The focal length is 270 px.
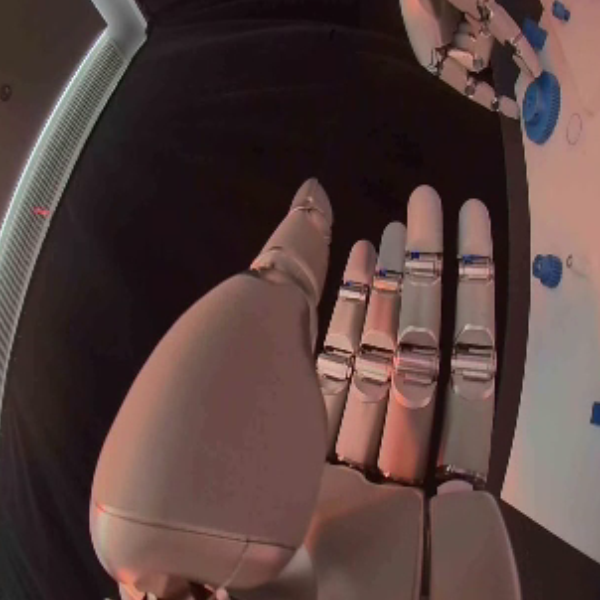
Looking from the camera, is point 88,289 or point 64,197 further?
point 64,197

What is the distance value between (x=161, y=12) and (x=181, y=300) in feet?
4.199

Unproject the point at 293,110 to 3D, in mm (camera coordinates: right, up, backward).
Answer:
(-13, 382, -620)

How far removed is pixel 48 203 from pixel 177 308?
2.934ft

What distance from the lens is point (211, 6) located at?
33.91 inches

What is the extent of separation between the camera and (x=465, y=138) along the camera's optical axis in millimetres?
504

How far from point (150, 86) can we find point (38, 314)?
0.830 metres

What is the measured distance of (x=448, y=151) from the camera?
1.662 ft

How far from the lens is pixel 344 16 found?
67.4 cm

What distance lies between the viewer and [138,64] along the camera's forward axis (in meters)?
0.932

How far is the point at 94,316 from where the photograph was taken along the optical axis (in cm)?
63.2

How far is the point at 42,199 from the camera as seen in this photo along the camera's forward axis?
78.9cm

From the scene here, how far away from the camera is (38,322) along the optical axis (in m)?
0.706

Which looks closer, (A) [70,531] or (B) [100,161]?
(A) [70,531]

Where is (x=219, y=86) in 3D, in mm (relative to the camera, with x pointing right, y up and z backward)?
(-240, 530, -715)

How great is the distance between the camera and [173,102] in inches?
29.86

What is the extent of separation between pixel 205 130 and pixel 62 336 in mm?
687

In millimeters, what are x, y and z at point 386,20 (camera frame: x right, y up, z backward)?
(274, 674, -636)

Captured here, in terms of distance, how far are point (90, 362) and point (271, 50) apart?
35.80 inches

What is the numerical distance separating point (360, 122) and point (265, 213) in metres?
0.280
